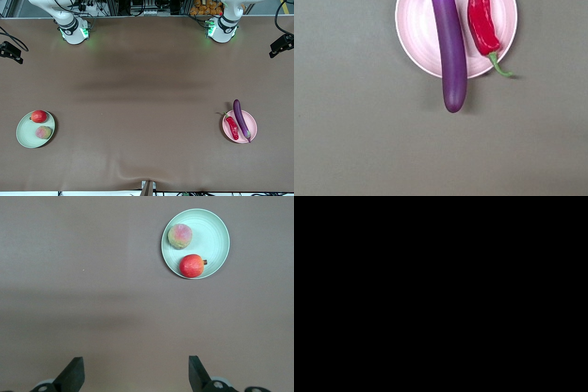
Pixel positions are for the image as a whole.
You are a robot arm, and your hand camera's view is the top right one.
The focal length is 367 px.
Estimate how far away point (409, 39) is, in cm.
61.0
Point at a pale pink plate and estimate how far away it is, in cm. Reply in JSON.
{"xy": [417, 23], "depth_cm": 61.4}
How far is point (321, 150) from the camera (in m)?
0.664
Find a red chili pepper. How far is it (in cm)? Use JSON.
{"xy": [482, 10], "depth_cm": 57.6}
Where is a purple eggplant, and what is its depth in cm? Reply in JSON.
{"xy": [450, 36], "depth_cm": 56.6}
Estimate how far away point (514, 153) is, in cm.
65.5
